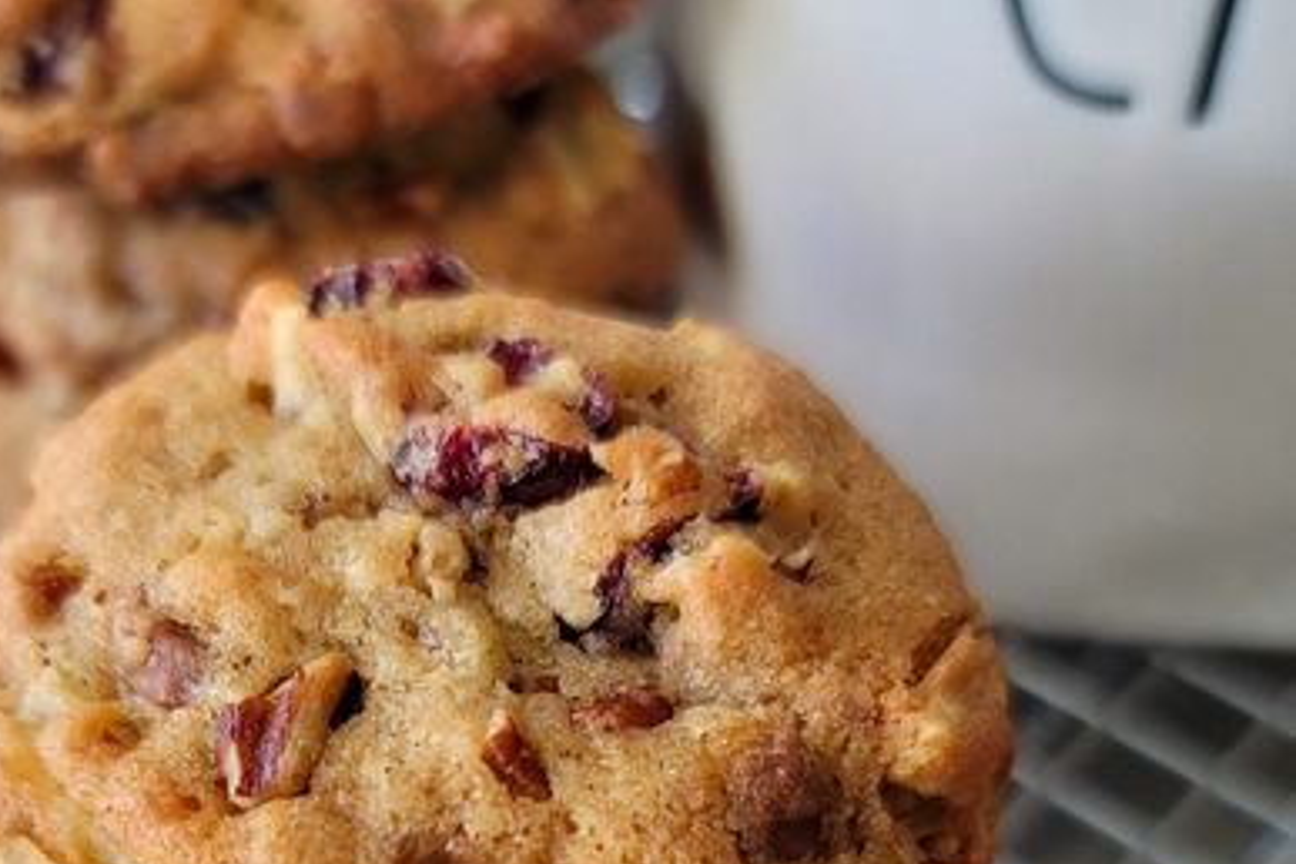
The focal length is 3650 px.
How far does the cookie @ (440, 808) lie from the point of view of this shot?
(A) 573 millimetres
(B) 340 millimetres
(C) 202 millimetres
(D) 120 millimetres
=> (C)
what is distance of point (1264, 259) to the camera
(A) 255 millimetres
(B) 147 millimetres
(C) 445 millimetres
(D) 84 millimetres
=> (A)
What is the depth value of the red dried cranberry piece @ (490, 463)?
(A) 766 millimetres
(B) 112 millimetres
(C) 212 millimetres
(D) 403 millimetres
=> (C)
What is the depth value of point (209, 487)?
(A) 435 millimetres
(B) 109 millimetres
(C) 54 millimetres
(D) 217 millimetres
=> (D)
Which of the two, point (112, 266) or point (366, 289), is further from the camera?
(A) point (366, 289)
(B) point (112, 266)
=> (B)
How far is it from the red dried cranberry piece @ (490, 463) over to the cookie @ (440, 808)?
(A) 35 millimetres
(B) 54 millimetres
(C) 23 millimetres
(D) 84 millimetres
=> (C)
